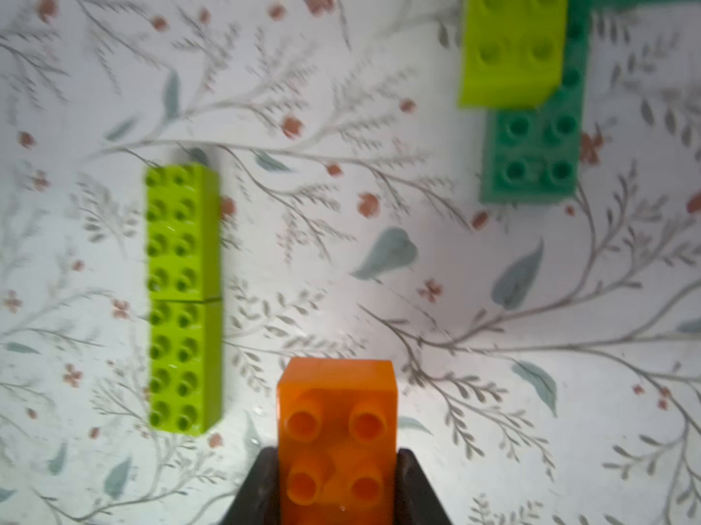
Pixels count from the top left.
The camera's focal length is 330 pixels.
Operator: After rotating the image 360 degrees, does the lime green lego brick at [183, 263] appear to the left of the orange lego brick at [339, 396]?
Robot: yes
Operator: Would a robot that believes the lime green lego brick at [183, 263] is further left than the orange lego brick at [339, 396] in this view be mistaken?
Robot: no
